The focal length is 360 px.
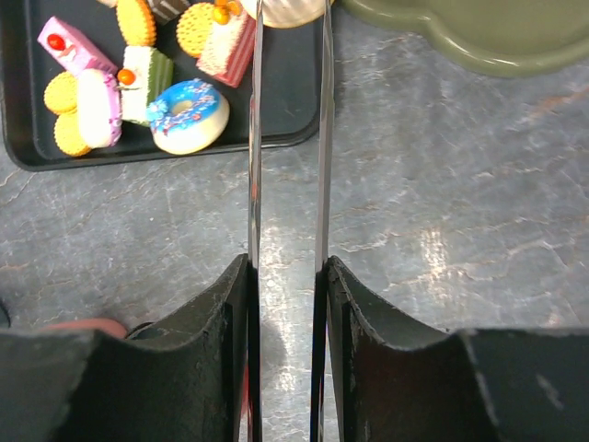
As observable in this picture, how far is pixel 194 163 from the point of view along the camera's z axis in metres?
0.34

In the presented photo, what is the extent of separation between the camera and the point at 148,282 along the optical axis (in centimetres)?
35.9

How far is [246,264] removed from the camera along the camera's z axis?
5.37 inches

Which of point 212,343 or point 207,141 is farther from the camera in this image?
point 207,141

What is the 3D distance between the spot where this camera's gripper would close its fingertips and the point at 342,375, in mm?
54

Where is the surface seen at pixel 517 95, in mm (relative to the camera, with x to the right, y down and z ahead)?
(170, -96, 270)

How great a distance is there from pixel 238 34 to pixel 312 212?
6.19 inches

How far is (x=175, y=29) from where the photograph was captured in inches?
13.46

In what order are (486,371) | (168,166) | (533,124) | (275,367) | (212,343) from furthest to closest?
(168,166)
(275,367)
(533,124)
(212,343)
(486,371)

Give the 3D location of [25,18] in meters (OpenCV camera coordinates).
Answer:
(-0.289, -0.220, 0.387)

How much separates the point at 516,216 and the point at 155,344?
28.6 cm

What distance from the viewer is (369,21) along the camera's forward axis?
0.967 ft

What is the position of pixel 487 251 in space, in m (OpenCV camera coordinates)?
(0.151, 0.023, 0.278)

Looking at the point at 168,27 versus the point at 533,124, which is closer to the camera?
the point at 533,124

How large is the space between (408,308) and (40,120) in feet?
1.39

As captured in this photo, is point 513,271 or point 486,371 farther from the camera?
point 513,271

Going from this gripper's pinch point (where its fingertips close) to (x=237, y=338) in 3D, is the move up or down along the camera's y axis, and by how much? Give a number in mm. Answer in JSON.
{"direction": "down", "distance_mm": 18}

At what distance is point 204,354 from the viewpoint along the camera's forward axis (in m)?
0.07

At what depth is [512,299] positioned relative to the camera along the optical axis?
275 millimetres

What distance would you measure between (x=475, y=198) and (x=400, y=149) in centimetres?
6.9

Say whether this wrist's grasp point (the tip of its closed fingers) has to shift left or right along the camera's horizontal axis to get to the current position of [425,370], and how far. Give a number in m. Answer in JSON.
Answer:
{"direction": "right", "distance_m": 0.019}

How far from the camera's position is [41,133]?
388 mm

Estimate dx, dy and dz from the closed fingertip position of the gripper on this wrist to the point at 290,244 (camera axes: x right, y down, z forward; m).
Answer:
(0.000, 0.002, 0.170)

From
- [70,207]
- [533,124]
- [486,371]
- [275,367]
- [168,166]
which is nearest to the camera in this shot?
[486,371]

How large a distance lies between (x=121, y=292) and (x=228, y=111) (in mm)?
214

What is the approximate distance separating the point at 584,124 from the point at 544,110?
0.094ft

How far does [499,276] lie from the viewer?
277mm
